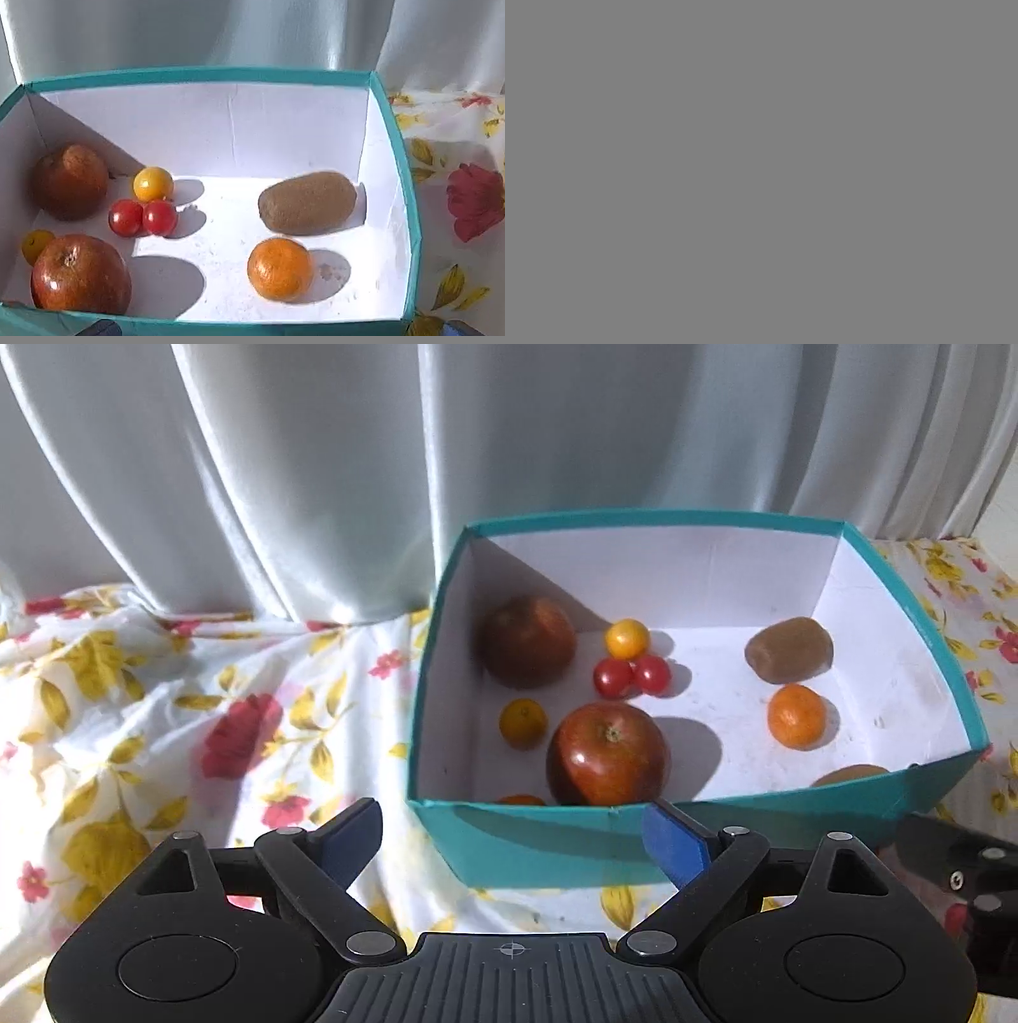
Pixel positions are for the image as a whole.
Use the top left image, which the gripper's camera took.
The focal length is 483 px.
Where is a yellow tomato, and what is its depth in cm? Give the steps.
Location: (153, 182)
Edges: (132, 184), (173, 184)
Size in pixels = 173 - 132 = 41 px
Physical size: about 3.4 cm
Depth = focal length * physical size / size in pixels = 483 * 3.4 / 41 = 40.1 cm
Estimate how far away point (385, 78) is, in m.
0.473
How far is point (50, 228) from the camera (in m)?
0.380
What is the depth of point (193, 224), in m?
0.380
